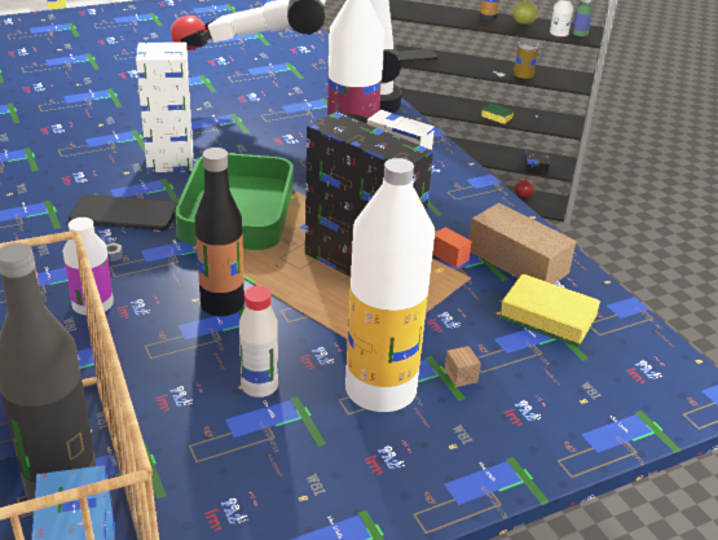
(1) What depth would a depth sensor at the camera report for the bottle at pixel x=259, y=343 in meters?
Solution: Its depth is about 1.05 metres.
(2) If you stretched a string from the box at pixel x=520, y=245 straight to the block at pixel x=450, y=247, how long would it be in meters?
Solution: Around 0.10 metres.
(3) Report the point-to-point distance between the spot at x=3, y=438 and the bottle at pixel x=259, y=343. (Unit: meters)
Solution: Somewhere around 0.29 metres.
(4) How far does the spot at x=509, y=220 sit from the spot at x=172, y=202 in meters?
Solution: I'd say 0.52 metres.
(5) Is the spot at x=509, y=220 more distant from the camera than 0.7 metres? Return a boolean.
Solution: True
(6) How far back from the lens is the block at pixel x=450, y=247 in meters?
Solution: 1.33 metres.
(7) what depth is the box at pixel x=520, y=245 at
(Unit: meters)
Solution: 1.29 metres or so.
